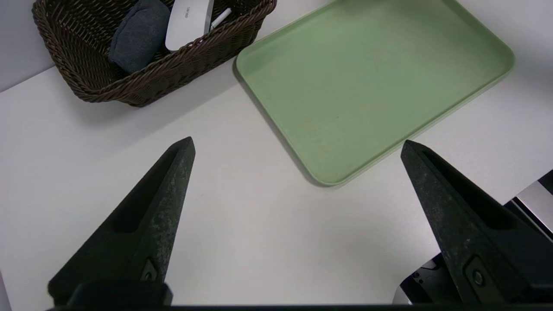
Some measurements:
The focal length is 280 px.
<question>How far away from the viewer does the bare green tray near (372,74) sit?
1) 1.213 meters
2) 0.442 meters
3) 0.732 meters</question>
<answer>2</answer>
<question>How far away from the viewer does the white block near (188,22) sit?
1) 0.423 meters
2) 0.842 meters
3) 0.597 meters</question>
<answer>1</answer>
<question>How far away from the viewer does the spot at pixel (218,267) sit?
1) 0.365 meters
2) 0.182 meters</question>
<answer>1</answer>
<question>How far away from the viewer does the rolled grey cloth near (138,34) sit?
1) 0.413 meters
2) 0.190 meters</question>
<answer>1</answer>
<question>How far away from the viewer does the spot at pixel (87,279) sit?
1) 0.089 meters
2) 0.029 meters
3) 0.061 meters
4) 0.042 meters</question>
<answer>3</answer>
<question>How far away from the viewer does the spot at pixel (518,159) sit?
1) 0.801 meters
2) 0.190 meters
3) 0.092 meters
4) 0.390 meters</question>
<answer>4</answer>
